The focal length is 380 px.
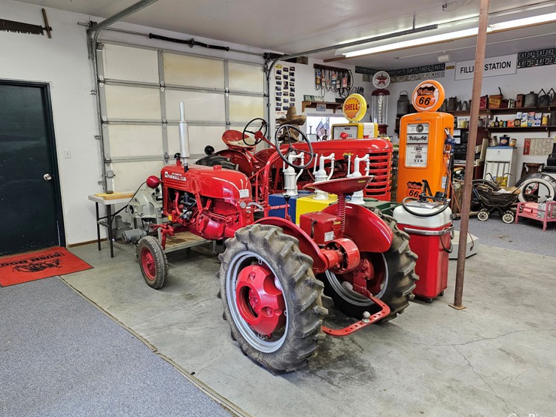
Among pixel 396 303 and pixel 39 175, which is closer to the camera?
pixel 396 303

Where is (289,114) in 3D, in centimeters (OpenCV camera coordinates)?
(20, -171, 684)

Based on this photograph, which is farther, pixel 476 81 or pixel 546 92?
pixel 546 92

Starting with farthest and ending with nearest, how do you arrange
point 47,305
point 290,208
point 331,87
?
1. point 331,87
2. point 290,208
3. point 47,305

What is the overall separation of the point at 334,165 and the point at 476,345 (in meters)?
2.86

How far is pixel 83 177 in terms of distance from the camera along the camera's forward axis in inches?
194

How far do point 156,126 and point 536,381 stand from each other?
516cm

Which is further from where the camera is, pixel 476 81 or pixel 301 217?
pixel 476 81

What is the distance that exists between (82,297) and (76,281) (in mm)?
460

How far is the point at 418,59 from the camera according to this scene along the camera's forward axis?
803 cm

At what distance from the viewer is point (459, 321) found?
9.50 ft

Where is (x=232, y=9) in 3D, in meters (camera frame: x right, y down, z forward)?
(-0.57, -2.49, 4.70)

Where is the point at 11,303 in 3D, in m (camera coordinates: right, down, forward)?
(-2.25, 0.80, 3.21)

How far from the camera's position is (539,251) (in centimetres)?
462

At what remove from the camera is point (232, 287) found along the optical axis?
8.05 feet

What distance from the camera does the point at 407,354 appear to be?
8.06 ft

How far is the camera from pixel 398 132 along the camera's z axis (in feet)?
31.3

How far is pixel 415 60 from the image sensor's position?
26.9ft

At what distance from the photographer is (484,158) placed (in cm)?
788

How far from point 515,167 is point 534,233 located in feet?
9.00

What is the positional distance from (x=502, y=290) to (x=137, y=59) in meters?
5.18

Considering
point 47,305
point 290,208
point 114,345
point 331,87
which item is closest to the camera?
point 114,345

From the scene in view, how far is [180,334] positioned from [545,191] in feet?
21.0
